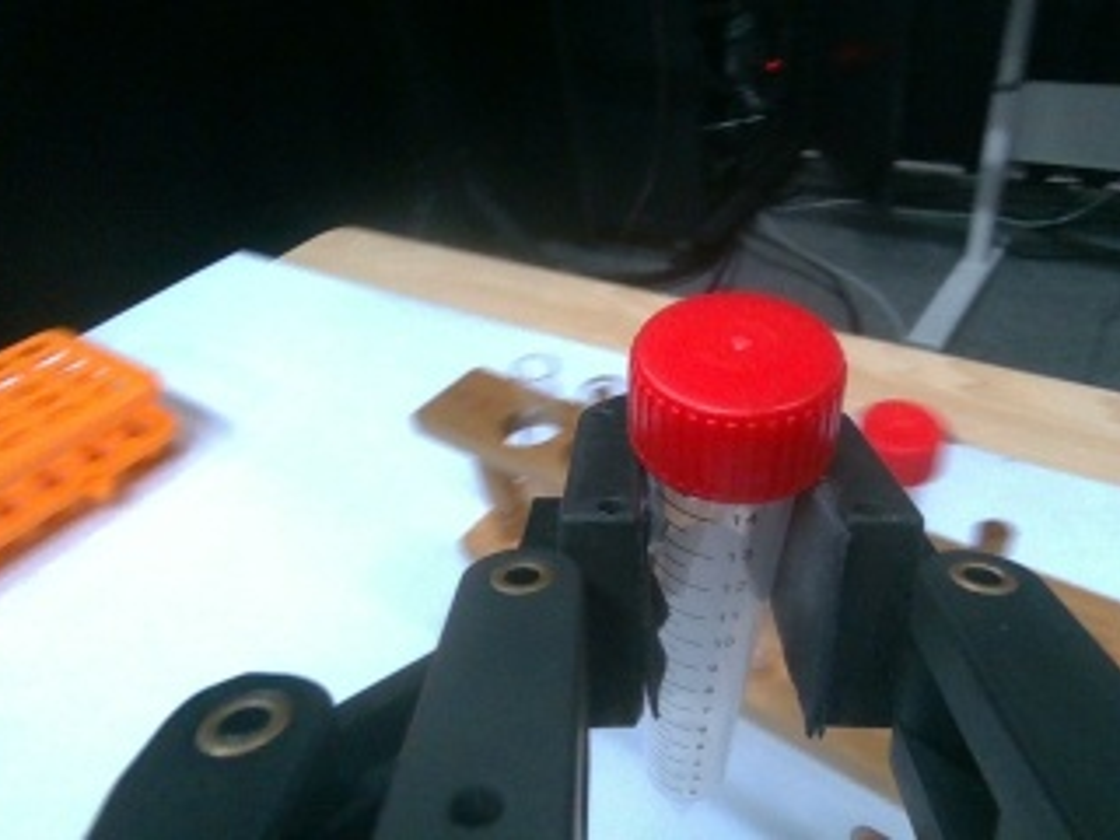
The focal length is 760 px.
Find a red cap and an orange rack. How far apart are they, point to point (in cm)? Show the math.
Red cap: pixel (740, 358), depth ≈ 6.4 cm
Orange rack: pixel (22, 435), depth ≈ 37.1 cm
Difference in the image plane ≈ 30.9 cm
Depth difference = 37.1 − 6.4 = 30.7 cm
Straight-line distance = √(difference in the image plane² + depth difference²) = √(30.9² + 30.7²) = 43.6 cm
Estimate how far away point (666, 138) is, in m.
1.539
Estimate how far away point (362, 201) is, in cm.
153.8
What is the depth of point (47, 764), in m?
0.282
